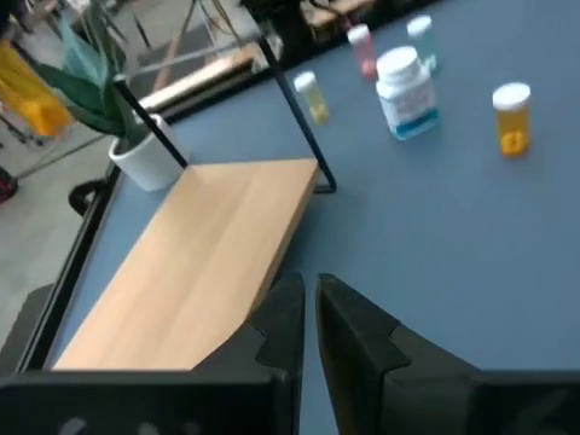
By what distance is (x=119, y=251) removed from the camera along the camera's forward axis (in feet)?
1.75

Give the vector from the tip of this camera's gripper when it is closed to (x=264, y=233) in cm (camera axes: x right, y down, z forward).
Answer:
(-3.0, -0.5, 25.7)

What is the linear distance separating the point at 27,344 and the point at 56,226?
2635 millimetres

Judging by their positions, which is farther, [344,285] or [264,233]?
[264,233]

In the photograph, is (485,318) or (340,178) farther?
(340,178)

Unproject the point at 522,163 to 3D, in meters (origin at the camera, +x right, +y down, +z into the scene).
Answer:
(0.203, -0.047, 0.348)

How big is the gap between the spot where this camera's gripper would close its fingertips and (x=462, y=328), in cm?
21.8

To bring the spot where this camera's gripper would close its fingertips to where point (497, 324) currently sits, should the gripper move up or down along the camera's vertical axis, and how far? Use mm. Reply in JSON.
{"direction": "down", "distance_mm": 54}

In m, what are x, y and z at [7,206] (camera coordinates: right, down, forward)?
(-2.539, -0.103, 3.387)

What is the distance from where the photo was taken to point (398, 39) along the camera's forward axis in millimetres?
564

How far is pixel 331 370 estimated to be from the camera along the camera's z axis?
0.09 m

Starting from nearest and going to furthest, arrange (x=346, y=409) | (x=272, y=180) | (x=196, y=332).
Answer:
1. (x=346, y=409)
2. (x=196, y=332)
3. (x=272, y=180)

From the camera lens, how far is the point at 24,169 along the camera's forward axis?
3.77 metres

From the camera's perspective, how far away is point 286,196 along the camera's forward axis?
15.17 inches

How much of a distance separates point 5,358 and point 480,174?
2507 mm

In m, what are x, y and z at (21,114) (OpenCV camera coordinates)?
(-0.156, -0.060, 0.220)

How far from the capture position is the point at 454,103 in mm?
432

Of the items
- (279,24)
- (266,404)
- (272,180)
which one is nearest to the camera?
(266,404)

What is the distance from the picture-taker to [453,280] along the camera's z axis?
0.31 m

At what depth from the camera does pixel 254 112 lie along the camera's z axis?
2.000 feet

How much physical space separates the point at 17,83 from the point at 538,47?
485 millimetres

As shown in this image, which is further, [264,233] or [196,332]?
[264,233]

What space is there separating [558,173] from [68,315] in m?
0.56

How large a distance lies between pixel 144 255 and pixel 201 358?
0.16 meters

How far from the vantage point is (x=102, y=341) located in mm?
371

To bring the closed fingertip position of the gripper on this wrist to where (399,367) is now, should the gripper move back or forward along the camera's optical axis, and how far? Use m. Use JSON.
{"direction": "back", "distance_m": 0.052}

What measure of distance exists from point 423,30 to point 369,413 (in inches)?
18.60
